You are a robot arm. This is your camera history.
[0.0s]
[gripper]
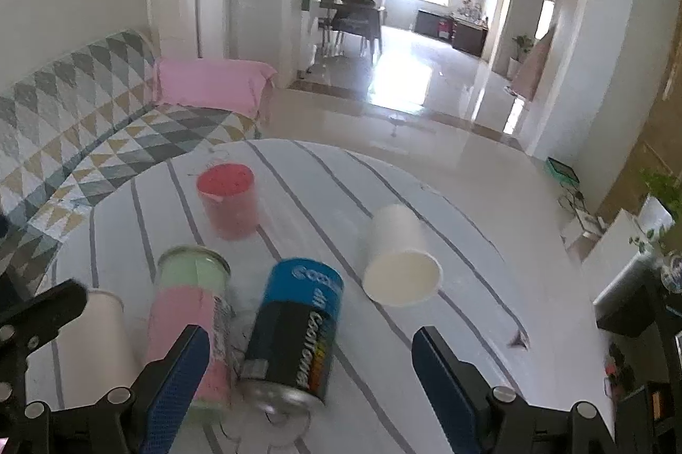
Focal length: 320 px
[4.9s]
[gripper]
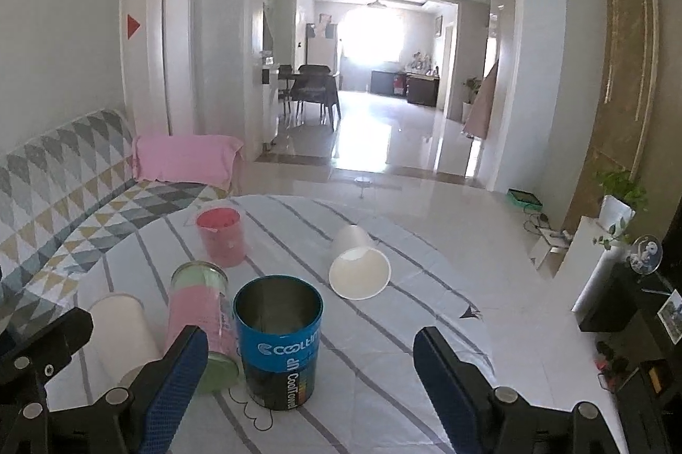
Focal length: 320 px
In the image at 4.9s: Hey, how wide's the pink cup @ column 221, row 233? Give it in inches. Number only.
2

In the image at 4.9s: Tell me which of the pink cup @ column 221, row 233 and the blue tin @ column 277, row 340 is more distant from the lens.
pink cup

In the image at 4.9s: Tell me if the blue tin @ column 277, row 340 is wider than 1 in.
Yep

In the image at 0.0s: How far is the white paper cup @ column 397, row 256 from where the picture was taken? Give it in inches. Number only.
10

